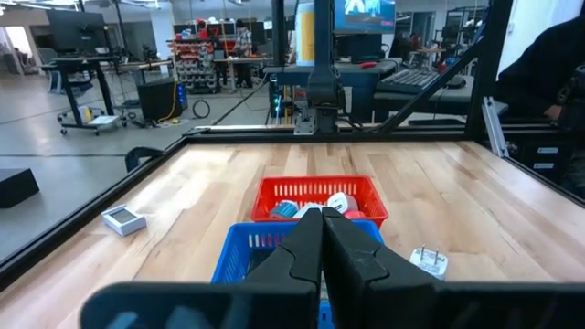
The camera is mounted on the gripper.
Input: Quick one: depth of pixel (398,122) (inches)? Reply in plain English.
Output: Pixel (398,122) has a depth from the camera of 28.8 in.
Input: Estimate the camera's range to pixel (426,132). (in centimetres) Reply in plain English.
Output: In camera coordinates, pixel (426,132) has a depth of 74.0 cm.
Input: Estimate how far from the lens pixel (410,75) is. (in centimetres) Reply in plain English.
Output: The estimated depth of pixel (410,75) from the camera is 113.2 cm.
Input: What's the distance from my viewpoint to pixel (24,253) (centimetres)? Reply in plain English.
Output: The distance between the lens and pixel (24,253) is 34.5 cm.
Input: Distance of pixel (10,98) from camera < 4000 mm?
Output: No.
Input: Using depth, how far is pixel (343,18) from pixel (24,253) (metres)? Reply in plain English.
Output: The straight-line distance between pixel (343,18) and pixel (24,253) is 1.125 m.
